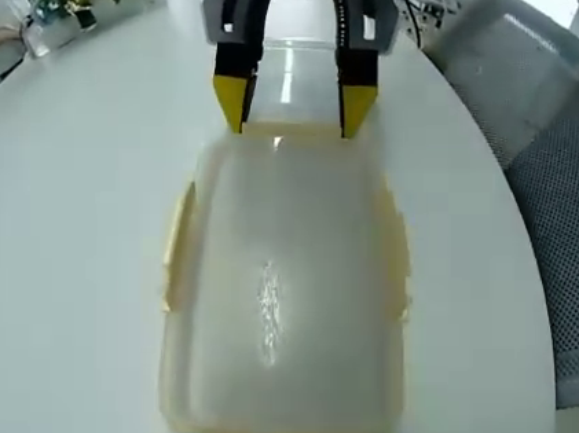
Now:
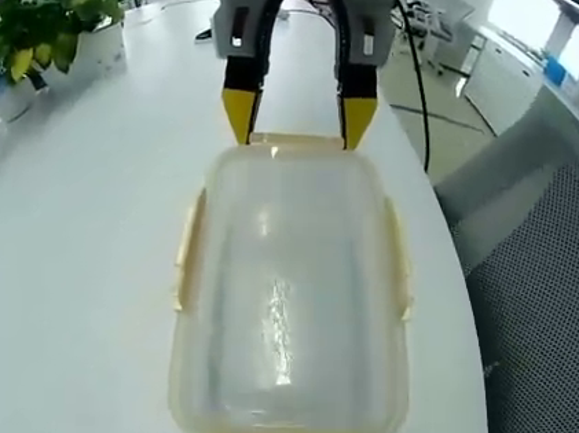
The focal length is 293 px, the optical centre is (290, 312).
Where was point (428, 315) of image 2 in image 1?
[420, 88]
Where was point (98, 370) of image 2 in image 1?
[136, 107]
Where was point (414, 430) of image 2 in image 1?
[423, 138]
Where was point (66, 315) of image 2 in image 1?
[117, 93]
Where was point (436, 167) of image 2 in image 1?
hidden
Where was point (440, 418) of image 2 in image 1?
[448, 140]
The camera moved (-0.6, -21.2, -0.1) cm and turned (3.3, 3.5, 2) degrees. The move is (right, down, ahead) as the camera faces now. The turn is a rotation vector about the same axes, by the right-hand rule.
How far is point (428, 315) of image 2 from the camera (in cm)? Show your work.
Same point in image 1: (420, 88)
Lens distortion: too large to triangulate
Depth by eye ~ 21.9 cm
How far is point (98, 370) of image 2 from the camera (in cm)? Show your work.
Same point in image 1: (136, 107)
Lens distortion: too large to triangulate
Depth by eye ~ 18.7 cm
